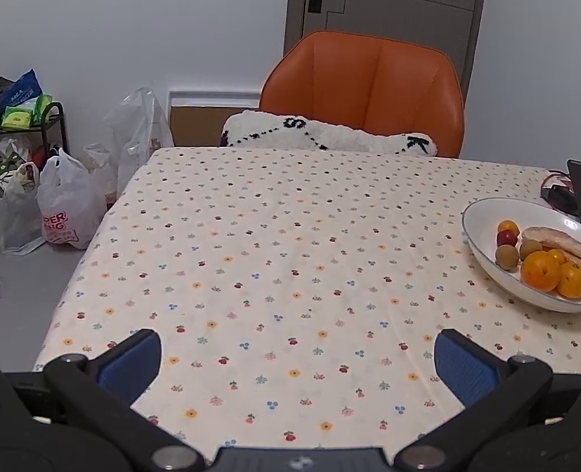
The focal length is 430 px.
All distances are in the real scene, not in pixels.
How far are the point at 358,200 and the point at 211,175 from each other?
0.656 ft

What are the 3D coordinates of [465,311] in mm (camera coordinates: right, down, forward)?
(163, 71, 368)

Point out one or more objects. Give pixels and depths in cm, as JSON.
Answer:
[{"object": "white plate", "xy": [483, 219], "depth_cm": 46.6}, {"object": "orange chair", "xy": [362, 102], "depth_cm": 98.4}]

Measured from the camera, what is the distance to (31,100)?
1571 millimetres

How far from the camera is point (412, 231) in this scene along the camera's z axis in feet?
1.581

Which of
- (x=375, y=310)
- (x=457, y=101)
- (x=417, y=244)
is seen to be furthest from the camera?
(x=457, y=101)

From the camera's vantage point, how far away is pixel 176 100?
1741 millimetres

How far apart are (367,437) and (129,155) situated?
1588 mm

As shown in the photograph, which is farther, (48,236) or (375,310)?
(48,236)

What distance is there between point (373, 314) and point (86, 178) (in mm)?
1421

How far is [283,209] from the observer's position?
501mm

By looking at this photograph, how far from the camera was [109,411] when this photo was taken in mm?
76

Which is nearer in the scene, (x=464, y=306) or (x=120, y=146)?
(x=464, y=306)

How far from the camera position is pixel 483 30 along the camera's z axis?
1.651 metres

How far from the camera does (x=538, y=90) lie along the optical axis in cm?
132.1

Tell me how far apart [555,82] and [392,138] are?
83.6 centimetres

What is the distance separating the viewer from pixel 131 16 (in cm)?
155.1

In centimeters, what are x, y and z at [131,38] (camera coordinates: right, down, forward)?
(-69.1, -84.7, 160.3)
